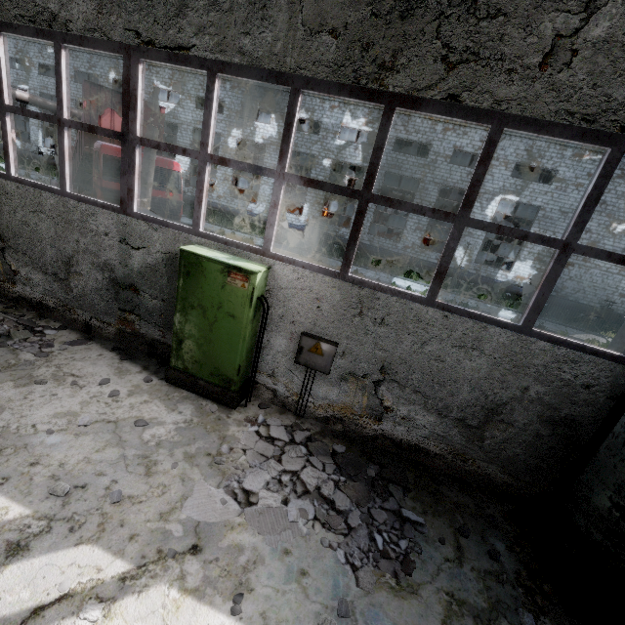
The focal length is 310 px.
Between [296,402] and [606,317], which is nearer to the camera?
[296,402]

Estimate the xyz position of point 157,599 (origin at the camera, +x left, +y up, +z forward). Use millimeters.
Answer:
(1414, -2619, 2855)

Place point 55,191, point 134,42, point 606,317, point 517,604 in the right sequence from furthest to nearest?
point 606,317, point 55,191, point 134,42, point 517,604

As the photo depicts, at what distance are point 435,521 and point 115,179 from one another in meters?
13.9

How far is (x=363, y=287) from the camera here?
470 centimetres

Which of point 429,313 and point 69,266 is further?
point 69,266

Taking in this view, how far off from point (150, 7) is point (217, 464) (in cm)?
645

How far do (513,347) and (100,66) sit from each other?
4120cm

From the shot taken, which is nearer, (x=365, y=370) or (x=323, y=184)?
(x=323, y=184)

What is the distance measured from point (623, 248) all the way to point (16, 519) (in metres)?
32.9

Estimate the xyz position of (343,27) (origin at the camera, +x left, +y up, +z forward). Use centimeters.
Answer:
(-38, 352, 386)

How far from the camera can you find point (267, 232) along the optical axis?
193 inches

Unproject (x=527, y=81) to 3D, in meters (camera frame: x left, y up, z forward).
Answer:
(-2.44, 2.62, 3.54)

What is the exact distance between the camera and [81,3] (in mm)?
4633

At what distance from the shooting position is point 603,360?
4125 millimetres

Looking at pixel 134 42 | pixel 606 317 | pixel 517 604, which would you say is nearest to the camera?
pixel 517 604

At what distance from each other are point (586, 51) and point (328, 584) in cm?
630

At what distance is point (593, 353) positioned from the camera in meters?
4.16

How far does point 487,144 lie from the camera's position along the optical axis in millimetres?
3836

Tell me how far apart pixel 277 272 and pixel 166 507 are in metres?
3.40

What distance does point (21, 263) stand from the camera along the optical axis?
645cm

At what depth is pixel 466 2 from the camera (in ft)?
11.5

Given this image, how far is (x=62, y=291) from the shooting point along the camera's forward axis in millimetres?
6375
